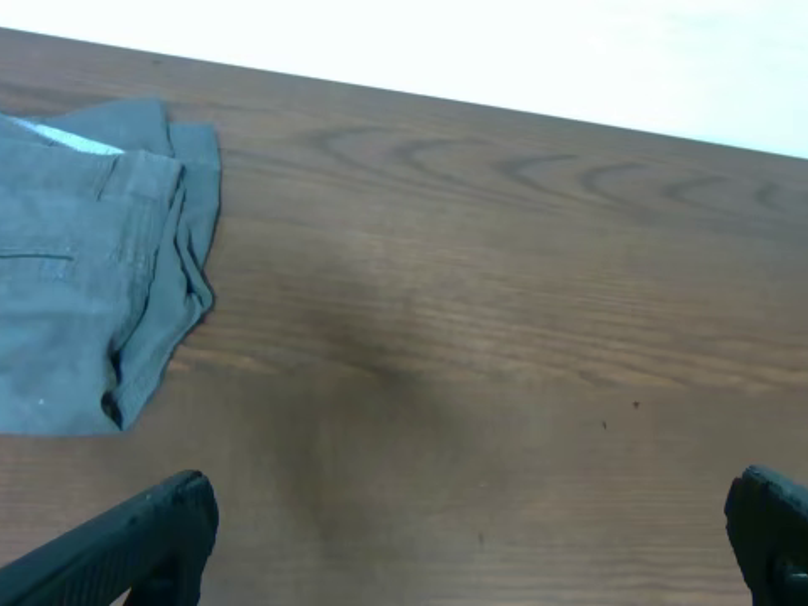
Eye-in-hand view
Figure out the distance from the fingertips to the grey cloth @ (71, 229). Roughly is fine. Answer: 43 centimetres
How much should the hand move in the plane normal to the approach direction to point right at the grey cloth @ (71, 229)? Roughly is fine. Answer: 29 centimetres to the left / 5 centimetres down
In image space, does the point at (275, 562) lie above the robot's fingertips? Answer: no
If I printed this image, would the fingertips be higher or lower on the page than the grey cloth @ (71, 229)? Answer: lower
